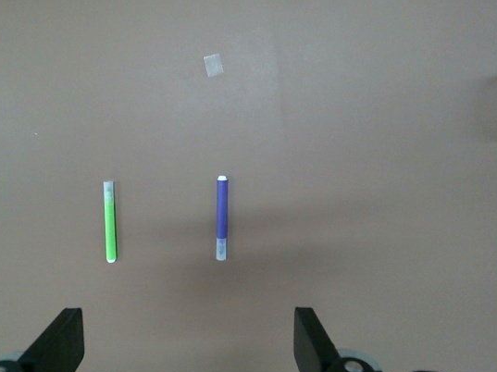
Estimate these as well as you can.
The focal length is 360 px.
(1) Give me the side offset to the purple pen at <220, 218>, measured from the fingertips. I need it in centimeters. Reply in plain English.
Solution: Roughly 2.3 cm to the right for the purple pen at <220, 218>.
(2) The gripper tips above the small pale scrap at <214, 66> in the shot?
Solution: Nope.
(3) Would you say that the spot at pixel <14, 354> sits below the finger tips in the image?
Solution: Yep.
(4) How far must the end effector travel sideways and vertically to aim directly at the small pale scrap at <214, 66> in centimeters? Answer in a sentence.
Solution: Shift it 1.3 cm to the right and 19.7 cm up.
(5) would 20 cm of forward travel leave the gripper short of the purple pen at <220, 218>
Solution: Yep.
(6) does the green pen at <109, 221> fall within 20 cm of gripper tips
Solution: Nope.
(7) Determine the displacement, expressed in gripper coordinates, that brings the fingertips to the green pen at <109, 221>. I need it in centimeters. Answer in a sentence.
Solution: Measured from the fingertips in gripper coordinates, the green pen at <109, 221> lies 15.1 cm to the left, 3.7 cm down and 39.7 cm forward.
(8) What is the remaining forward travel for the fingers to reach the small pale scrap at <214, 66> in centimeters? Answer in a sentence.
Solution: I'd say 37.7 cm.
